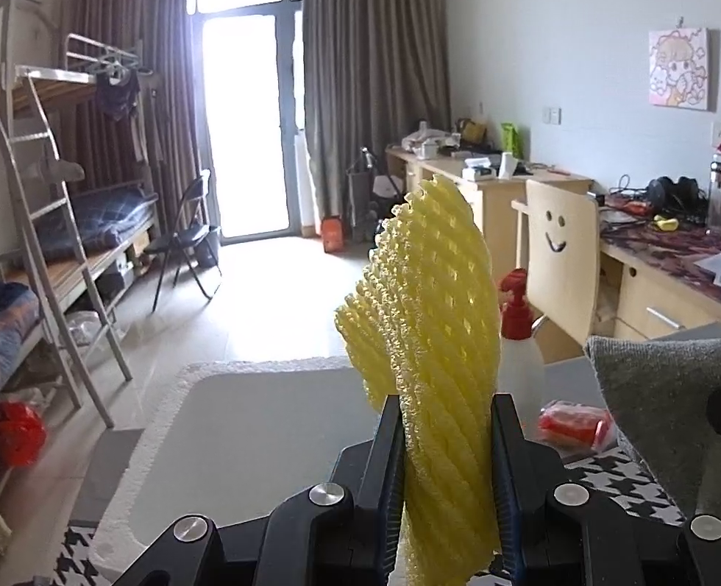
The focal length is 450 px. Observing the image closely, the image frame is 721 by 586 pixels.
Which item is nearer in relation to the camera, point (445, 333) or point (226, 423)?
point (445, 333)

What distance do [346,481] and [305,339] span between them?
220.7cm

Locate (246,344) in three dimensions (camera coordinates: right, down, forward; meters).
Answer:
(-0.587, 0.257, 2.266)

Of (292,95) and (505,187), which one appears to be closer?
(505,187)

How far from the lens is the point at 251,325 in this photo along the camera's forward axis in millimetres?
2441

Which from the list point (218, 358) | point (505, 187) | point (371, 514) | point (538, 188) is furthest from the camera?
point (218, 358)

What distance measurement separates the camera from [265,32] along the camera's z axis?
10.799ft

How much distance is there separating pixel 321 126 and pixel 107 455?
11.077 feet

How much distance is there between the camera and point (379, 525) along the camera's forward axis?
0.076 meters

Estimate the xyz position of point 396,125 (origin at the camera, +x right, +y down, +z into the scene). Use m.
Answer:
(0.261, -1.383, 3.572)

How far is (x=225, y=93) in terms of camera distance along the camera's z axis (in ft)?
11.212

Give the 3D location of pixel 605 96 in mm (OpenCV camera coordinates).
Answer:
(1012, -858, 1600)

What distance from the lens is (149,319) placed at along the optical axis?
8.578ft

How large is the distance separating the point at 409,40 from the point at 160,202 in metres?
2.399

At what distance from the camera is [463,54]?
304.5 centimetres

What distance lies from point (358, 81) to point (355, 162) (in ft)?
2.321

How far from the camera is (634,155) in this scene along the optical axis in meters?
1.499

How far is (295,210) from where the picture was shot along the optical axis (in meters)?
3.849

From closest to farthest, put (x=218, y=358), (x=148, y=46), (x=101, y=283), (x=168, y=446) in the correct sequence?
(x=168, y=446), (x=218, y=358), (x=101, y=283), (x=148, y=46)

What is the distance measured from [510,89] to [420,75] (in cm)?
121.1

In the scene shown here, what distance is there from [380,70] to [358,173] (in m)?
0.959

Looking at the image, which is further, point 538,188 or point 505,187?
point 505,187

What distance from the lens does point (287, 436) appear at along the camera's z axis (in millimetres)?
304
